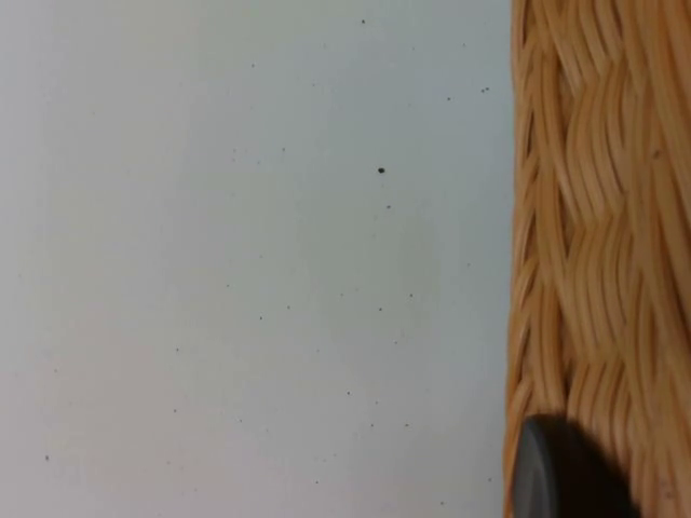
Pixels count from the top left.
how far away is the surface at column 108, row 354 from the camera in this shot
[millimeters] Relative to the camera, the surface at column 108, row 354 sits at a depth of 198 mm.
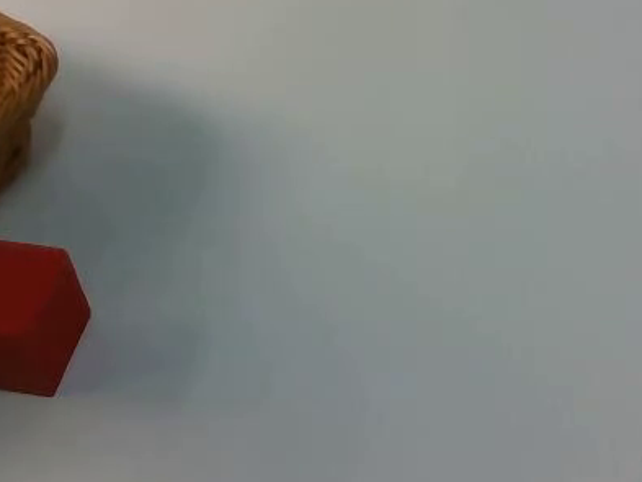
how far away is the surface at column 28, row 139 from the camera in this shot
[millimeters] Relative to the camera, the surface at column 28, row 139 sits at a depth of 534 mm.
